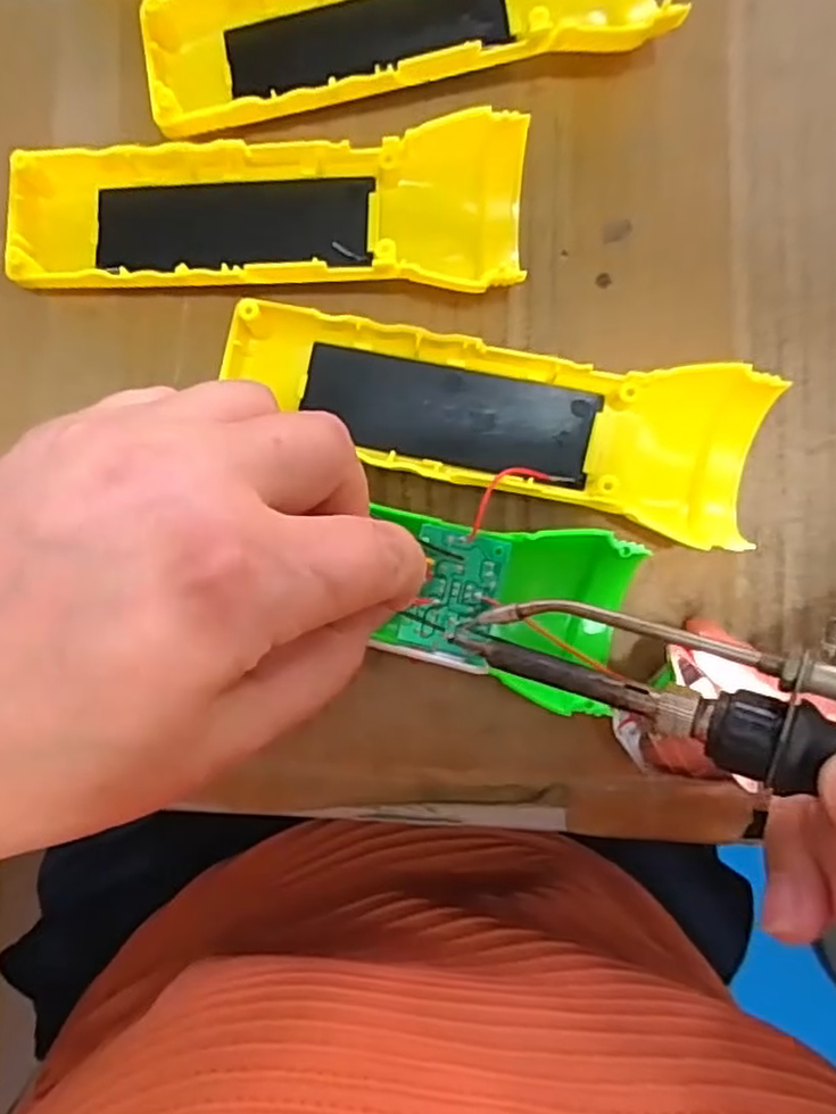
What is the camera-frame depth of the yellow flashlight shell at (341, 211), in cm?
23.9
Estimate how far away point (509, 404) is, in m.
0.22
